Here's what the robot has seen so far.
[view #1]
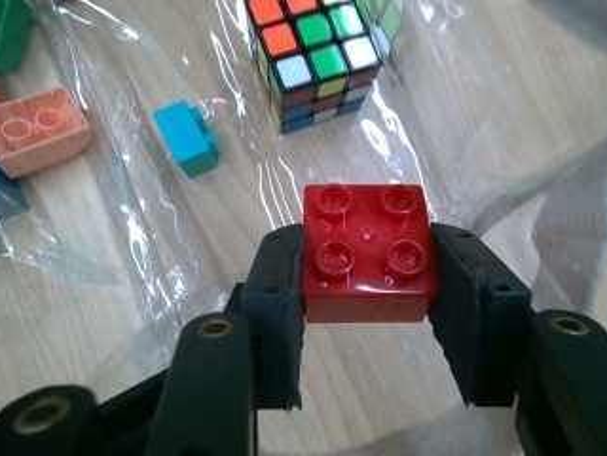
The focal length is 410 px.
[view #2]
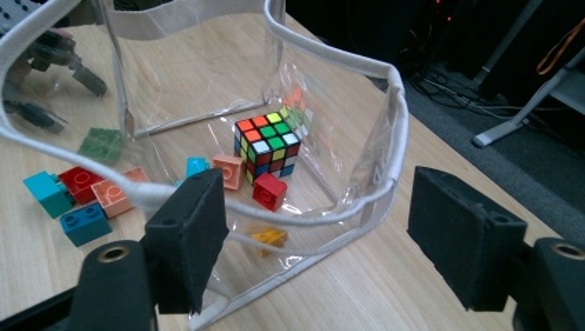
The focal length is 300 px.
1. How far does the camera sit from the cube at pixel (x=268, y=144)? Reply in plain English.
The camera is 33 cm from the cube at pixel (x=268, y=144).
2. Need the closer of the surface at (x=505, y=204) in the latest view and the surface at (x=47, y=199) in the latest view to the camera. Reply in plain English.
Pretty sure it's the surface at (x=47, y=199) in the latest view.
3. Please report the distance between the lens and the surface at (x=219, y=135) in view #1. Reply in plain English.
Depth: 26 cm.
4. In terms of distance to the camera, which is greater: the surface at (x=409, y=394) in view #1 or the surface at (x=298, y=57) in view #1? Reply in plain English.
The surface at (x=409, y=394) in view #1 is the more distant one.
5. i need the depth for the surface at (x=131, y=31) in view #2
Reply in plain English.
Maybe 24 cm.
